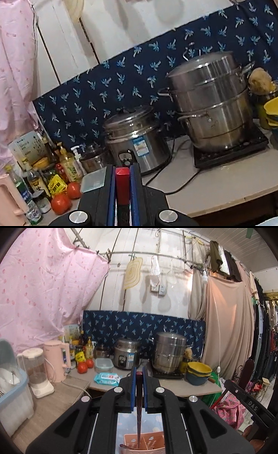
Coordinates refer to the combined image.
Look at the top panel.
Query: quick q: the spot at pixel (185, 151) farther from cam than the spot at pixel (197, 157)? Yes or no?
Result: yes
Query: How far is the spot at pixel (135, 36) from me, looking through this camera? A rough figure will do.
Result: 1.20 m.
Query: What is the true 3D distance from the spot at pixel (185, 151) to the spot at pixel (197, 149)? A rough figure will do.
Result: approx 0.16 m
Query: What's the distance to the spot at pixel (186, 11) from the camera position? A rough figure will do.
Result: 1.12 m or so.
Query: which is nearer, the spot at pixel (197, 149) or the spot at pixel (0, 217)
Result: The nearer one is the spot at pixel (0, 217).
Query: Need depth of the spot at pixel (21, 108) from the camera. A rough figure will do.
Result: 1.18 m.
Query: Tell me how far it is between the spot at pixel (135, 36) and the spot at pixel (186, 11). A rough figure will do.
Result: About 0.31 m apart.
